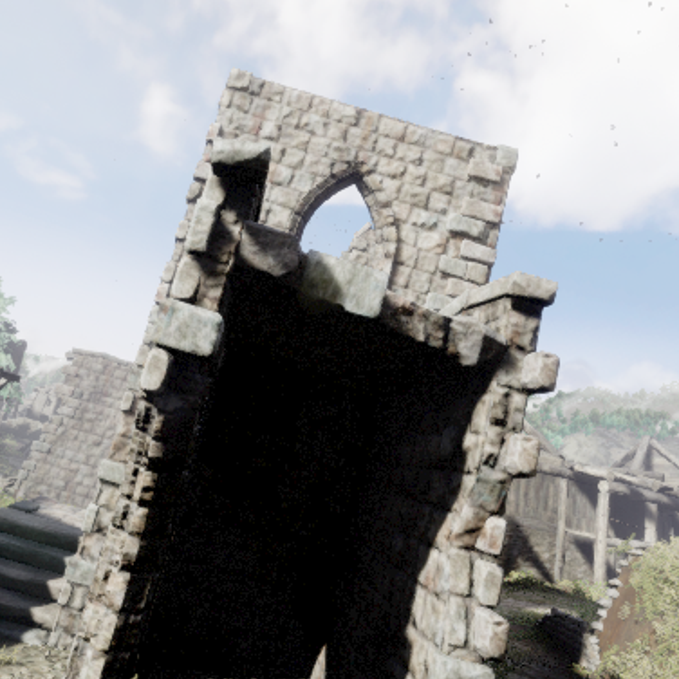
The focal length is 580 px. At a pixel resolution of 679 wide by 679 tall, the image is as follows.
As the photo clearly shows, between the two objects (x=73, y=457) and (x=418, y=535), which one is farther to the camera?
(x=73, y=457)

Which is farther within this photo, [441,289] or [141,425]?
[441,289]

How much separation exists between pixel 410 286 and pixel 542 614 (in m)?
12.6

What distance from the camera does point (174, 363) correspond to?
4546 mm

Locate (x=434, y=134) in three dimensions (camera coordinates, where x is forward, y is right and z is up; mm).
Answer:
(11969, 1843, 4153)

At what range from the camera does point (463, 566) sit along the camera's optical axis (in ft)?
19.8

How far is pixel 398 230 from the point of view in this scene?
11463 mm

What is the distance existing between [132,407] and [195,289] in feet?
19.8

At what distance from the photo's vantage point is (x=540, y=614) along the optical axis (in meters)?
18.4

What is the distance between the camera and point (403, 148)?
38.6 feet

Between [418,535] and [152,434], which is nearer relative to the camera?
[152,434]

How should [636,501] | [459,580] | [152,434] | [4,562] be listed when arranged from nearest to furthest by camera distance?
[152,434] → [459,580] → [4,562] → [636,501]

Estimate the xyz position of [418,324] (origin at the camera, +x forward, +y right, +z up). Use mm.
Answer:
(5880, 744, 163)

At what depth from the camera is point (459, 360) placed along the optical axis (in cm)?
617

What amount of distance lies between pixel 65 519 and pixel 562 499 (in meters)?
21.8

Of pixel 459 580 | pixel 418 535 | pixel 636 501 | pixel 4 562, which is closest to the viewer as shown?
pixel 459 580

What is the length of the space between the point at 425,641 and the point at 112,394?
20367 millimetres

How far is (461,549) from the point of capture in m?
6.13

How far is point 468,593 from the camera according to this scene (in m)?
5.89

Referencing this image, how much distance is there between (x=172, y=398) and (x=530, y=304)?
3892 millimetres

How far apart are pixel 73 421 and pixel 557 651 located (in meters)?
18.6

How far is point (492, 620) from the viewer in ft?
18.2

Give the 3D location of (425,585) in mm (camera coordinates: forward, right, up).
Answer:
(6315, 865, -2588)
